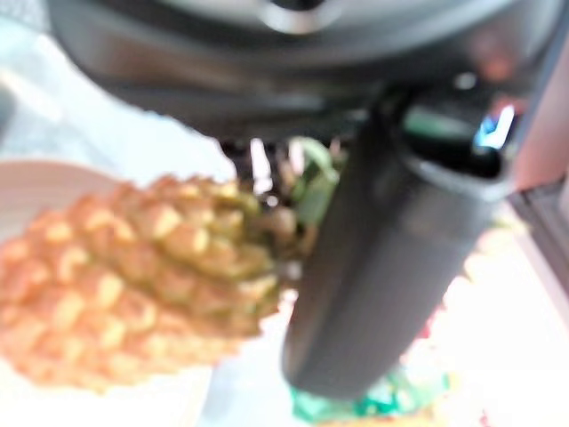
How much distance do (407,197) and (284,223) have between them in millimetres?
46

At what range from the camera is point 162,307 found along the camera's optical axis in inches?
3.02

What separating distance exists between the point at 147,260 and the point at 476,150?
8.4cm

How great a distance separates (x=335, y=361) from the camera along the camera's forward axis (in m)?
0.069

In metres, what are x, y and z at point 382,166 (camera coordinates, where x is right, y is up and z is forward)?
(0.015, 0.010, 0.047)

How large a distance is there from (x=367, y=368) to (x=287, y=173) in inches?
2.84

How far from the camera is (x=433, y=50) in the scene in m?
0.044

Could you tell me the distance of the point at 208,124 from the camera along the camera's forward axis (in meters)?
0.062

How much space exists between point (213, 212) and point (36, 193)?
0.390ft

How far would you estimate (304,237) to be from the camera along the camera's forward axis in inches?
3.51

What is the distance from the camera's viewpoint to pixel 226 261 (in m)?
0.077

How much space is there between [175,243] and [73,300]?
0.033 metres

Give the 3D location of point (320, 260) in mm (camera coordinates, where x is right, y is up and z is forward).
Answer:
(5, -8, 64)

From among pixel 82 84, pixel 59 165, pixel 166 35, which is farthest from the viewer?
pixel 82 84

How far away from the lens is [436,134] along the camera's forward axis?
0.052 meters

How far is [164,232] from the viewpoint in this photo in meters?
0.075

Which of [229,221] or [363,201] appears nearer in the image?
[363,201]

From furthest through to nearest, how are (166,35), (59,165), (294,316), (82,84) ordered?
(82,84), (59,165), (294,316), (166,35)

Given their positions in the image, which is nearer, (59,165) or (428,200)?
(428,200)

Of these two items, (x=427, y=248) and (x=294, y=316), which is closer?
(x=427, y=248)

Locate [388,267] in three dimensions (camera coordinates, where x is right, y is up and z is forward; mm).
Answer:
(18, -8, 53)

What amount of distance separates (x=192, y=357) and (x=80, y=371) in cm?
3.4

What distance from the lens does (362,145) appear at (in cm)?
5.1
